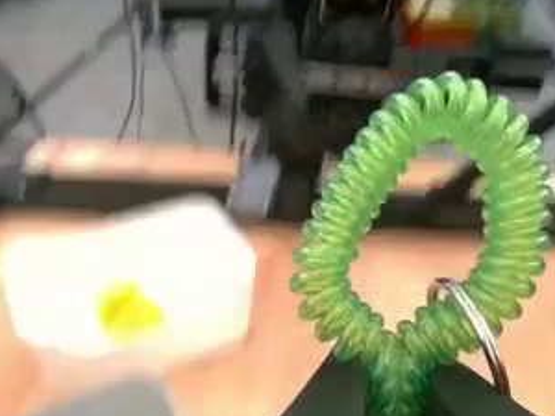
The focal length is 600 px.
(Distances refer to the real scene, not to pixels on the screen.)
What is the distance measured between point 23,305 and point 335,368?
0.498 meters

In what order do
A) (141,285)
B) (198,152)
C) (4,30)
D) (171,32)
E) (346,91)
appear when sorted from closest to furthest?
(346,91) → (141,285) → (198,152) → (171,32) → (4,30)

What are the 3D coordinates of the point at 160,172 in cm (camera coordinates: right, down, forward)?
(-15.3, -4.5, 81.0)

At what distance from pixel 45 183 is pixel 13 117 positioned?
6.654 feet

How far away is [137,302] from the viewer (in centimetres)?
57.0

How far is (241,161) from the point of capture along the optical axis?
79.8cm

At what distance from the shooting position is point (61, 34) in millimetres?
4022

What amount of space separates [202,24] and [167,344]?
75.4 cm

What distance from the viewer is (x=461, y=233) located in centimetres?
70.5

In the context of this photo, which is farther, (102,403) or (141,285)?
(141,285)

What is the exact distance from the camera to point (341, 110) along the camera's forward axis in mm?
400

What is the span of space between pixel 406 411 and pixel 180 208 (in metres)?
0.526

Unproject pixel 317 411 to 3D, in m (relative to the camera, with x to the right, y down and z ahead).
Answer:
(0.005, 0.026, 0.076)

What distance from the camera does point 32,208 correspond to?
749mm

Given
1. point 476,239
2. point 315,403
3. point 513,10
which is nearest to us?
point 315,403

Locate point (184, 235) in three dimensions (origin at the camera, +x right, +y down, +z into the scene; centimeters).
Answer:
(-9.2, 2.9, 61.0)

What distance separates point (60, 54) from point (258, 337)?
11.535 feet

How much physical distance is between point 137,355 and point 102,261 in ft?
0.417

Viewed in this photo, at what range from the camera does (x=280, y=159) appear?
70.8 centimetres

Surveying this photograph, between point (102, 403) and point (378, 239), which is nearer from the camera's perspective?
point (102, 403)

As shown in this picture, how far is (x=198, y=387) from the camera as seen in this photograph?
514mm

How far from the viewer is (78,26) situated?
413.7 cm

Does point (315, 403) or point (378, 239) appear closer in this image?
point (315, 403)
